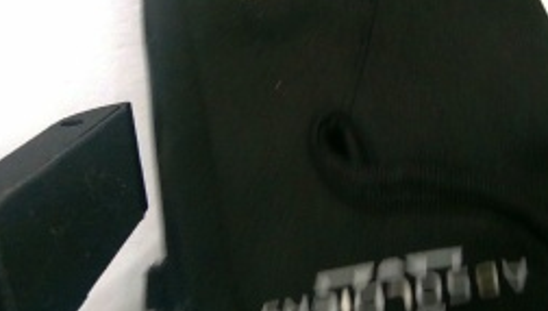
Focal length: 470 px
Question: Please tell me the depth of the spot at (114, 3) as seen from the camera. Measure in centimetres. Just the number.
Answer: 15.0

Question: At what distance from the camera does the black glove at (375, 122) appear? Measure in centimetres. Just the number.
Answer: 9.0

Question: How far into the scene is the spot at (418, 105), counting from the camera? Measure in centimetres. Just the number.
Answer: 9.0

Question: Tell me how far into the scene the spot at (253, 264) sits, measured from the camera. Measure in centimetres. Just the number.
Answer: 8.5

